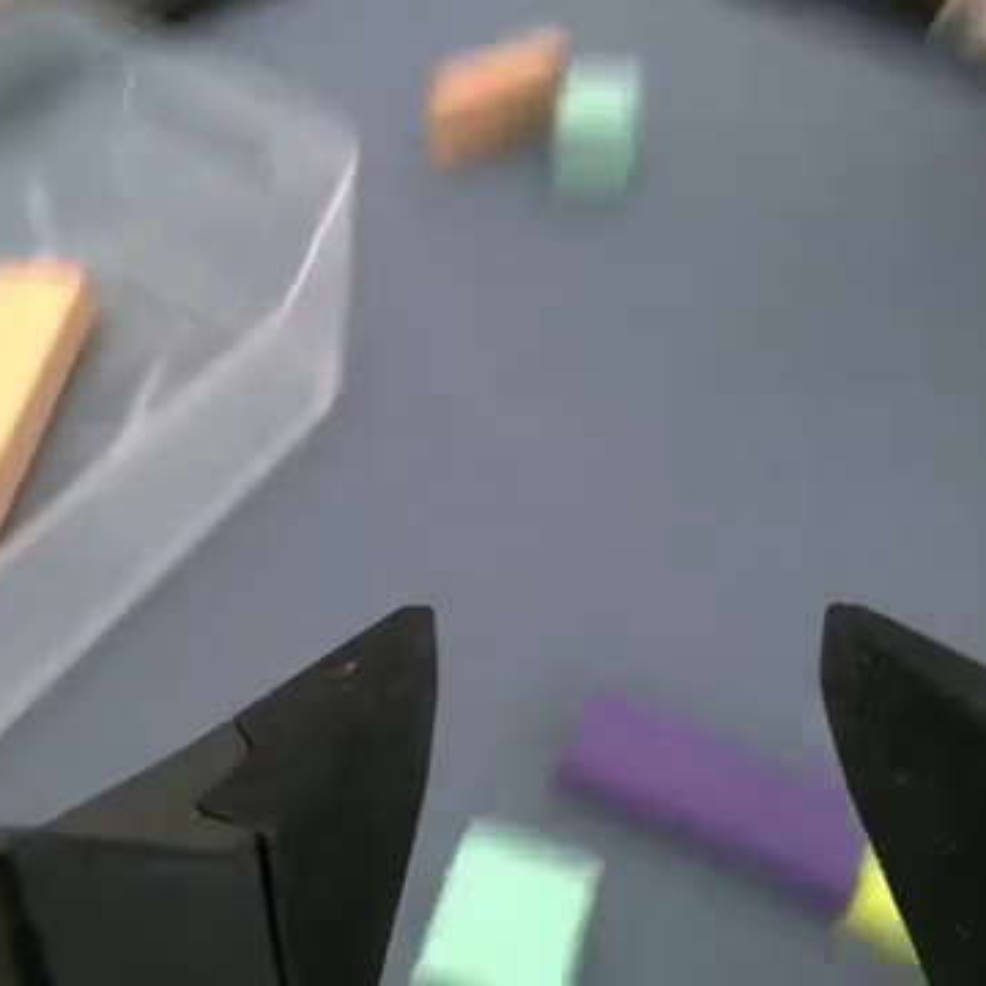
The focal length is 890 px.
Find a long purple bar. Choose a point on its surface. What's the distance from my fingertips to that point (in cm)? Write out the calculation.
Where the fingertips would meet: pixel (629, 657), depth ≈ 11.0 cm
Long purple bar: pixel (773, 820), depth ≈ 20.9 cm
Forward = object depth - fingertip depth = 20.9 - 11.0 = 9.9 cm
Right of the fingertips ≈ 4.4 cm
Down from the fingertips ≈ 5.6 cm
Straight-line distance = √(forward² + right² + down²) = √(9.9² + 4.4² + 5.6²) = 12.2 cm
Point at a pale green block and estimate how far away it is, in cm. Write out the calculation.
Pixel: (519, 888)
Edge pixels: (442, 897), (579, 943)
Size in pixels = √((579 - 442)² + (943 - 897)²) = 145 px
Physical size ≈ 3.2 cm
Distance = focal length · physical size / size in pixels = 890 · 3.2 / 145 = 19.6 cm
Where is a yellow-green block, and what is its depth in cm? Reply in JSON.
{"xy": [872, 918], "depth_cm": 20.5}
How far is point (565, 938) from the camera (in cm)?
19.1
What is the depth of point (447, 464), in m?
0.269
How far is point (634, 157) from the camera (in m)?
0.368
